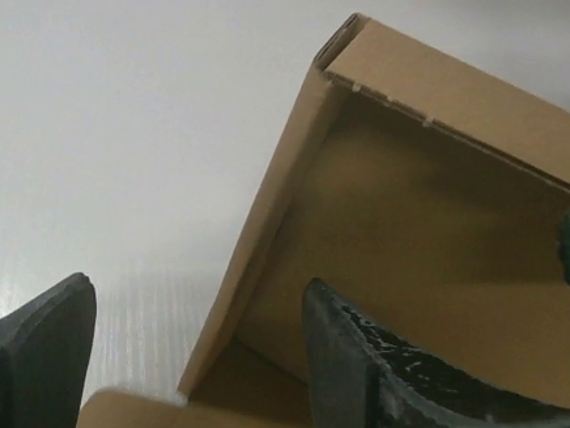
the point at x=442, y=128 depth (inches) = 4.3
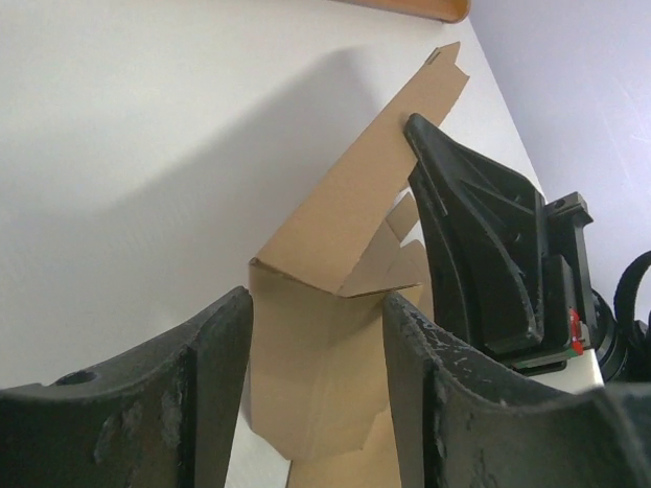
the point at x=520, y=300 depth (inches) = 7.3
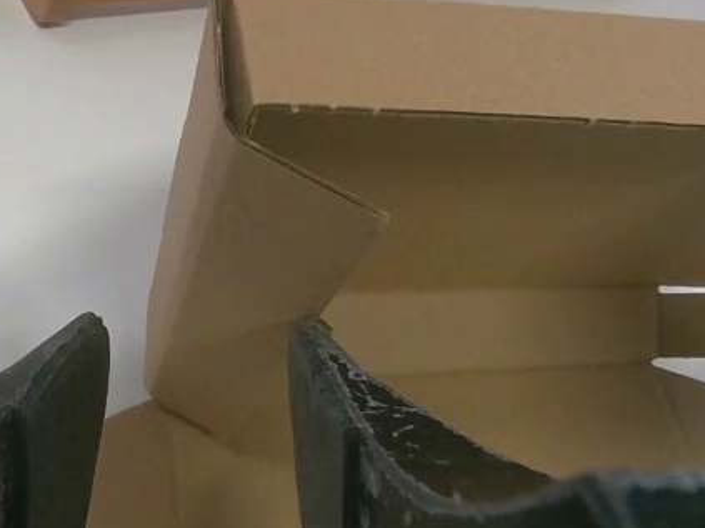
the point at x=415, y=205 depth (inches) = 8.0
